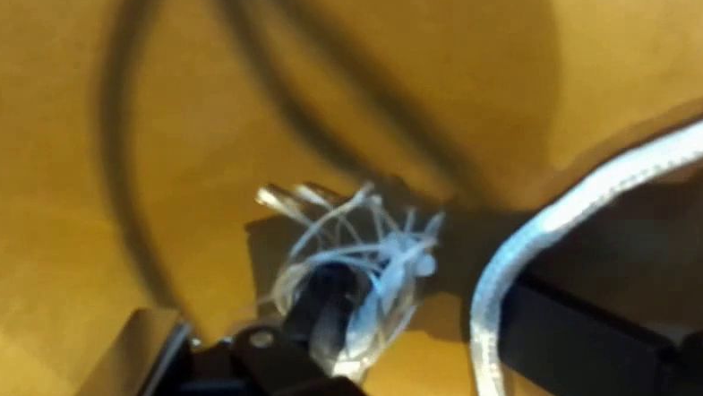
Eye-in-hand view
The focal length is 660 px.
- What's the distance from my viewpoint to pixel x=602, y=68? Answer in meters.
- 0.125 m
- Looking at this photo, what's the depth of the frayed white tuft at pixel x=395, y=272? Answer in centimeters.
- 14.5 cm
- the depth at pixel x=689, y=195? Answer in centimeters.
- 13.4 cm
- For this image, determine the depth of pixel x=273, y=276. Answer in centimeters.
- 15.2 cm
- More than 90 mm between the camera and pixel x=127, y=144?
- Yes
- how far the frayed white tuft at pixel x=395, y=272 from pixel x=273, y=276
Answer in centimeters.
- 2.9 cm
